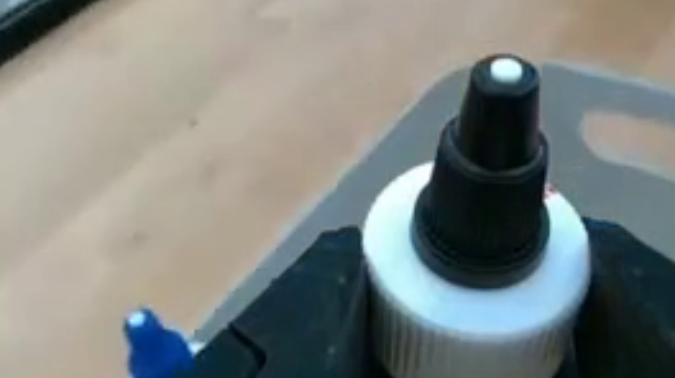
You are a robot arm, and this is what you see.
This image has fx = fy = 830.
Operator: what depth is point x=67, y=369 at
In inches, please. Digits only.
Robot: 12.8
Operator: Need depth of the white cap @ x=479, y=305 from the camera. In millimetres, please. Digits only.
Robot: 95
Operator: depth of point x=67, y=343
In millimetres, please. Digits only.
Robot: 335
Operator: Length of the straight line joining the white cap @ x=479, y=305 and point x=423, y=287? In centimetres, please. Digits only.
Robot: 0.7
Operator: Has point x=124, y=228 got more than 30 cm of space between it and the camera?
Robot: Yes
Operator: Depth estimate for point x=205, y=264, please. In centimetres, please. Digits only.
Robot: 34.8
